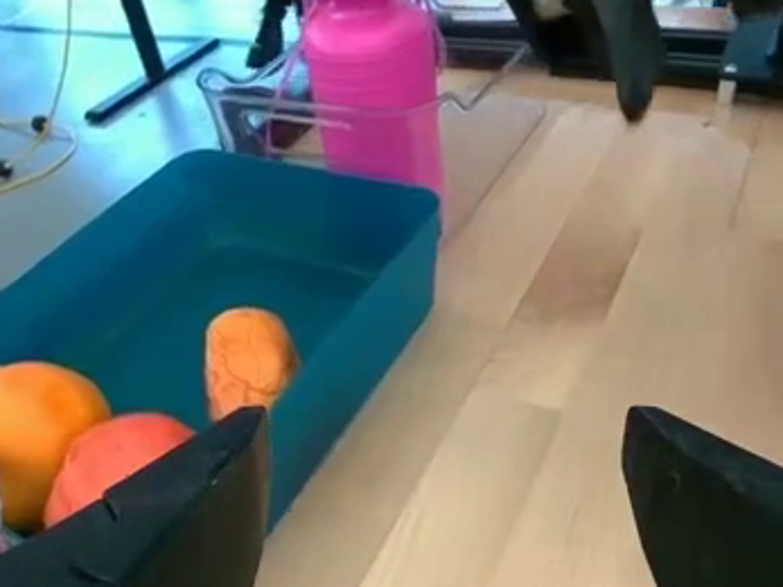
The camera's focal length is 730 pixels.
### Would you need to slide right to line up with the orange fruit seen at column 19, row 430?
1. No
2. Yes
1. No

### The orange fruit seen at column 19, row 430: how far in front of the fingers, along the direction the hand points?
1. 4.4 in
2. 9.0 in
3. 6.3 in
3. 6.3 in

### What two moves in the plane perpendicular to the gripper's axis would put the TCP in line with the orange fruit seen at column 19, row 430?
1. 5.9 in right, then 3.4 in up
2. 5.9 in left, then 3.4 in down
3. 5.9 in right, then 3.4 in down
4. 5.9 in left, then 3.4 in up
2. 5.9 in left, then 3.4 in down

